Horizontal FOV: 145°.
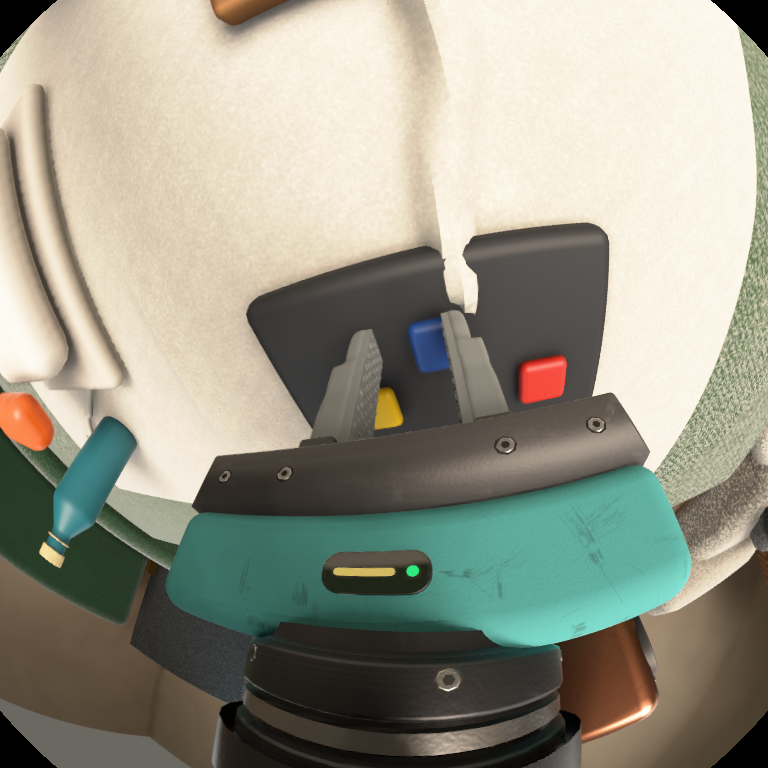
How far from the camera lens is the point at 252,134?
11.6 centimetres

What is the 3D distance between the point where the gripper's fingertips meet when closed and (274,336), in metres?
0.08

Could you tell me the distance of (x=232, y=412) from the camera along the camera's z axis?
10.11 inches

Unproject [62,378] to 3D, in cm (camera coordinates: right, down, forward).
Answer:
(-37.8, -0.6, 21.3)

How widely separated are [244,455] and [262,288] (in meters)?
0.14

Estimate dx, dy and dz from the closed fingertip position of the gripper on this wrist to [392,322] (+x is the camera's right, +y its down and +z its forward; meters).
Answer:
(-0.009, -0.010, 0.012)

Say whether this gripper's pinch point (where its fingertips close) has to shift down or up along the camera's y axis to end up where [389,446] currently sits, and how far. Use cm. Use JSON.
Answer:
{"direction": "down", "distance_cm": 3.7}

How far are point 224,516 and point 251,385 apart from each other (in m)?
0.19

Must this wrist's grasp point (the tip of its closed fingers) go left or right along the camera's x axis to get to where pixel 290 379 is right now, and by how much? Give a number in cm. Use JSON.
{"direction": "left", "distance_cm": 7.4}

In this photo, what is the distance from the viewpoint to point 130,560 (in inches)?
44.40

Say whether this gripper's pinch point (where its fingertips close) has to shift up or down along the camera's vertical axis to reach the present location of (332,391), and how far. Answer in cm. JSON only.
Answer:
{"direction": "down", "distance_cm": 2.6}

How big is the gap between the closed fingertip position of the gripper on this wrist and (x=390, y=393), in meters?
0.05

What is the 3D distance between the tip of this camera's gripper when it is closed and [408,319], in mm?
15

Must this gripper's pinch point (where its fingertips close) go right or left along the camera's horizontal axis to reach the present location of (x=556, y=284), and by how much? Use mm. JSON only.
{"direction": "right", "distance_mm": 79}

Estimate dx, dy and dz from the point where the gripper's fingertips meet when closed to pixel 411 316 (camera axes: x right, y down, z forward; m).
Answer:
(0.002, -0.013, 0.009)

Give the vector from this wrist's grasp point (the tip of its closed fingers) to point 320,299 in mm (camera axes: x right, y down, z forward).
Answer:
(-47, -22, 5)

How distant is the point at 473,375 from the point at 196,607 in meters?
0.10

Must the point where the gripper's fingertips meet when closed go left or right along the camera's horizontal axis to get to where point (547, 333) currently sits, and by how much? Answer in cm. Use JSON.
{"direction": "right", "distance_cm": 8.2}

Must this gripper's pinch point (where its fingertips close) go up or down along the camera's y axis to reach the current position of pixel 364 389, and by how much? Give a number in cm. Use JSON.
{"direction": "down", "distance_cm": 2.5}

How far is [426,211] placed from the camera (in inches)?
5.14
